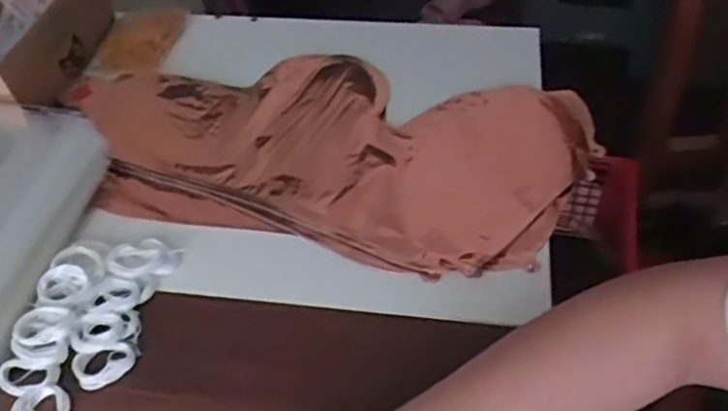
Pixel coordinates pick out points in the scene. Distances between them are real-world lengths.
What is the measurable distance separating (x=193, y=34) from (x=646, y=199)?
2.222 feet

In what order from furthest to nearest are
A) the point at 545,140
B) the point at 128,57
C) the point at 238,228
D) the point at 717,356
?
the point at 128,57 → the point at 545,140 → the point at 238,228 → the point at 717,356

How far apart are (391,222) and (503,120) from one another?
134mm

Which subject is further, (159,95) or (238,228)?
(159,95)

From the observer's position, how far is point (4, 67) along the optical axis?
514 millimetres

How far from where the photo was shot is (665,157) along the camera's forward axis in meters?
0.954

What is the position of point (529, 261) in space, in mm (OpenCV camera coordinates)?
(117, 40, 461)

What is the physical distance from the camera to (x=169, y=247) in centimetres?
47.0

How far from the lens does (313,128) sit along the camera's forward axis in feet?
1.849

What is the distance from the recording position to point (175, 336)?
424 mm

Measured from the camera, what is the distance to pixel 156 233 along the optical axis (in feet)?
1.580

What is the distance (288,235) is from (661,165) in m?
0.703

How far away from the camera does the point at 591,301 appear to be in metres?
0.379

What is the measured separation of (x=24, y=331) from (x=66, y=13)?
1.015 feet

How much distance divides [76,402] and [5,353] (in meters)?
0.059

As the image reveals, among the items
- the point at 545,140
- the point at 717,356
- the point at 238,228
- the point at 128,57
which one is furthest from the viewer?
the point at 128,57

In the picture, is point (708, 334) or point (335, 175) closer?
point (708, 334)

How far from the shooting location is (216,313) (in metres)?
0.435

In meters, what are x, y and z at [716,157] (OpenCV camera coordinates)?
(0.509, -0.069, 0.935)

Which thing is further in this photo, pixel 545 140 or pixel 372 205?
pixel 545 140

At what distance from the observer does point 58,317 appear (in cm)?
42.4

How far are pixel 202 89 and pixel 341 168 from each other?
164mm

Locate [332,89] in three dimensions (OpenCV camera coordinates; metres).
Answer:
(-0.028, -0.104, 0.581)
